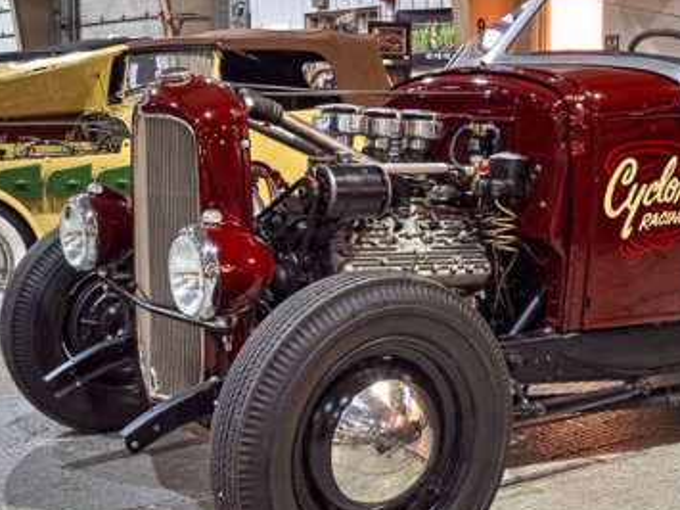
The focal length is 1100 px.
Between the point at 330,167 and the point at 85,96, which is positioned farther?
the point at 85,96

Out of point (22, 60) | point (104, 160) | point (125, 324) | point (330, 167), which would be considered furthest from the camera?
point (22, 60)

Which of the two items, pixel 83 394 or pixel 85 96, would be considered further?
pixel 85 96

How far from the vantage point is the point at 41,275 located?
11.1 ft

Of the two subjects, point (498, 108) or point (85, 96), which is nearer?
point (498, 108)

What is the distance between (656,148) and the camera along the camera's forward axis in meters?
3.01

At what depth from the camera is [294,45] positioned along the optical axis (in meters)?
5.77

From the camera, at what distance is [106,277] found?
3.05 m

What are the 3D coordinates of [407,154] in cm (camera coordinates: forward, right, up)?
(318, 20, 29)

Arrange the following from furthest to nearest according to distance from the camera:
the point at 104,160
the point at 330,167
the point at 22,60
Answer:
the point at 22,60
the point at 104,160
the point at 330,167

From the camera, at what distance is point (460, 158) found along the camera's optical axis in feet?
10.4

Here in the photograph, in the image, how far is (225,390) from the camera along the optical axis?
226 centimetres

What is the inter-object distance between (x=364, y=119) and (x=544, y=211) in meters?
0.56

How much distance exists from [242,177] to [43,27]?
19540 mm

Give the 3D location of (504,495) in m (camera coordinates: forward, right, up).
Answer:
(2.97, 0.45, -0.65)

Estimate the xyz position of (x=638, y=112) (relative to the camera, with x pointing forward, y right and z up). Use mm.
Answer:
(2977, 826, 395)

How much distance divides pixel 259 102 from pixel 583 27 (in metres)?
7.77

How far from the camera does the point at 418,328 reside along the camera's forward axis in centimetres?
235

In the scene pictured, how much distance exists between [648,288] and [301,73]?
3111 millimetres

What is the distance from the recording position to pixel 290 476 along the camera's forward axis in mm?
2240

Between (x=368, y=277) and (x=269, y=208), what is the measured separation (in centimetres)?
73

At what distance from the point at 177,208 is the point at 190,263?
0.30m

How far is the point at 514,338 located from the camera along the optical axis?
292 centimetres
